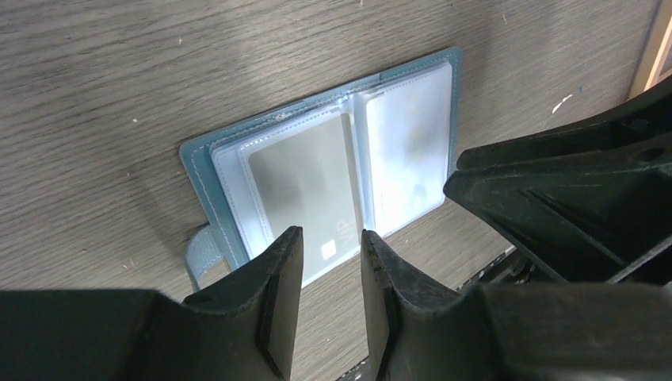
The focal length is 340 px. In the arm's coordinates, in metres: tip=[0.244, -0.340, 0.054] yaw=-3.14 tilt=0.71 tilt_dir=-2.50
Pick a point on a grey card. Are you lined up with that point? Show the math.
Grey card: pixel (302, 168)
Going straight down, the gripper lands at: (300, 209)
Gap right in the picture ~ 0.002 m
Gap up in the picture ~ 0.021 m
Picture right, in the arm's axes = (cos(yaw), sin(yaw)) = (cos(-3.14), sin(-3.14)) = (-1.000, -0.002)
Picture up, in the arm's axes = (-sin(yaw), cos(yaw)) = (0.002, -1.000)
Move = gap right * picture right + gap up * picture up = 0.002 * (-1.000, -0.002) + 0.021 * (0.002, -1.000) = (-0.002, -0.021) m
Target = tip + move = (0.244, -0.340) + (-0.002, -0.021) = (0.242, -0.361) m
Length of the move = sqrt((-0.002)**2 + (-0.021)**2) = 0.021 m
Lined up (within 0.02 m)? 0.021 >= 0.02, so no
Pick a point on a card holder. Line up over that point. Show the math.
Card holder: pixel (332, 166)
Going straight down, the gripper lands at: (300, 209)
Gap right in the picture ~ 0.019 m
Gap up in the picture ~ 0.019 m
Picture right, in the arm's axes = (cos(yaw), sin(yaw)) = (cos(-3.14), sin(-3.14)) = (-1.000, -0.002)
Picture up, in the arm's axes = (-sin(yaw), cos(yaw)) = (0.002, -1.000)
Move = gap right * picture right + gap up * picture up = 0.019 * (-1.000, -0.002) + 0.019 * (0.002, -1.000) = (-0.019, -0.019) m
Target = tip + move = (0.244, -0.340) + (-0.019, -0.019) = (0.225, -0.359) m
Length of the move = sqrt((-0.019)**2 + (-0.019)**2) = 0.027 m
Lined up to begin with (within 0.02 m)? 0.027 >= 0.02, so no
